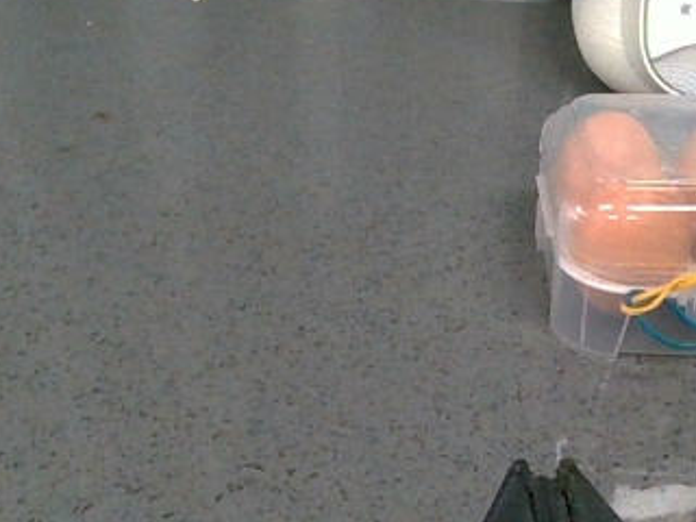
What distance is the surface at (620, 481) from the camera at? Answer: 0.25 meters.
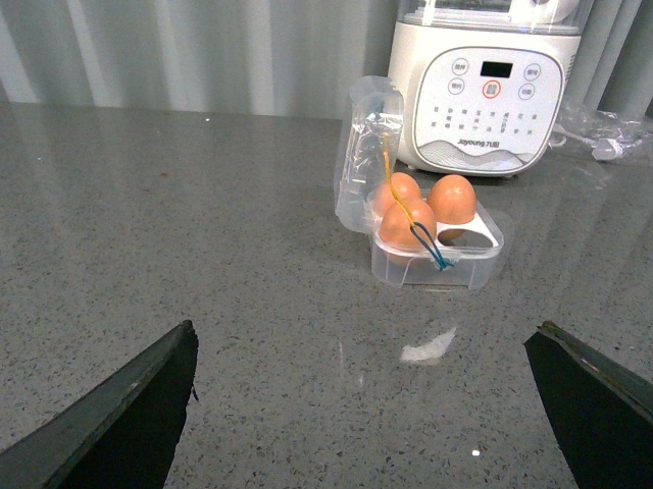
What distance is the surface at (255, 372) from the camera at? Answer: 0.24 meters.
